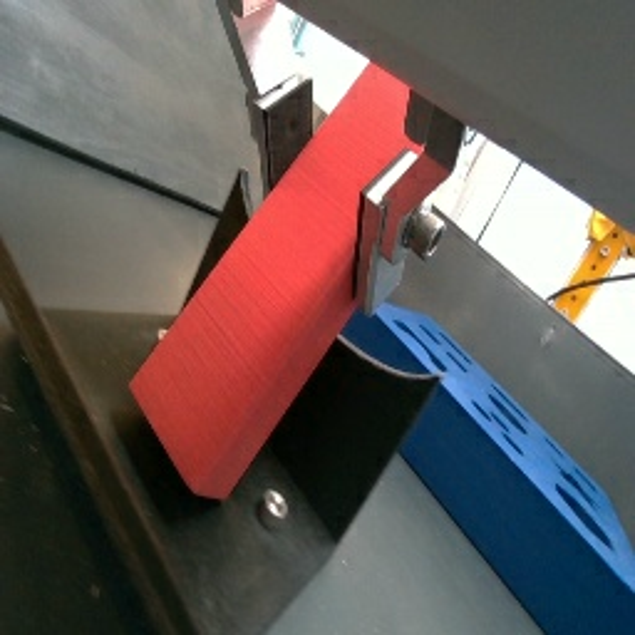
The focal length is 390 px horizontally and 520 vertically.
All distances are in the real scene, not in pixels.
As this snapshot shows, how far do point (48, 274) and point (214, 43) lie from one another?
1.098 feet

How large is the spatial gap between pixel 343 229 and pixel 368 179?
0.015 metres

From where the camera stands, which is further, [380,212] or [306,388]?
[306,388]

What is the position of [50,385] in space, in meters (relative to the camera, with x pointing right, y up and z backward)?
(-0.089, -0.018, -0.132)

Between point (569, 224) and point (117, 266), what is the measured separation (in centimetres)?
123.2

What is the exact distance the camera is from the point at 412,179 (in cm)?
10.4

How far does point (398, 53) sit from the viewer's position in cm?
7.3

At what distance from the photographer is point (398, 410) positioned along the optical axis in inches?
5.87

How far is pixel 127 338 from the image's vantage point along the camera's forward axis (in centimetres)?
16.8

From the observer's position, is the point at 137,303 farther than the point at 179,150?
No

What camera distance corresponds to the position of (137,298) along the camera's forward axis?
0.686 ft

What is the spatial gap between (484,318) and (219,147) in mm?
388

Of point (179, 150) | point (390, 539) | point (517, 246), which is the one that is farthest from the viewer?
point (517, 246)

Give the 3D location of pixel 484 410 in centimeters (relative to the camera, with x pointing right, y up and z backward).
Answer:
(13.5, -5.4, -29.8)

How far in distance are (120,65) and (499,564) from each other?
40.0 centimetres

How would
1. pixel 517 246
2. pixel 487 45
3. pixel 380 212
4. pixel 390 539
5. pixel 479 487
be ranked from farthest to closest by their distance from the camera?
pixel 517 246
pixel 479 487
pixel 390 539
pixel 380 212
pixel 487 45

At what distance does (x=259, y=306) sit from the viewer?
0.397ft

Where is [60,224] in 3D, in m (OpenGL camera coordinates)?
(-0.138, 0.039, -0.212)

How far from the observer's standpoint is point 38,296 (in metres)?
0.163

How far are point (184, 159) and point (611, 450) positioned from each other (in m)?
0.545

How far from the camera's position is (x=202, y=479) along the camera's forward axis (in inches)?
4.57

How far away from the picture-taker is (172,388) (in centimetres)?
12.4

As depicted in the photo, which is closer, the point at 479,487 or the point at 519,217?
the point at 479,487
